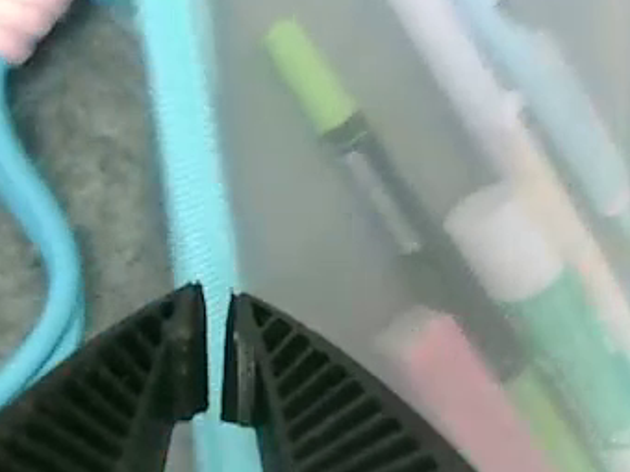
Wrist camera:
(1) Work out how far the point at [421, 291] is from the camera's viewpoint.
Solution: 0.196 metres.
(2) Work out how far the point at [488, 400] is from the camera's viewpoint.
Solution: 0.201 metres.
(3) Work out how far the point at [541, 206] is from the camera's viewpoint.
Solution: 0.205 metres.
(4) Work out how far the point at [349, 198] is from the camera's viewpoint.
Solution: 0.190 metres.
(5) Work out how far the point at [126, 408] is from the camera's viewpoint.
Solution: 0.105 metres.
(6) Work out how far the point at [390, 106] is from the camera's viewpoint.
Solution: 0.192 metres.
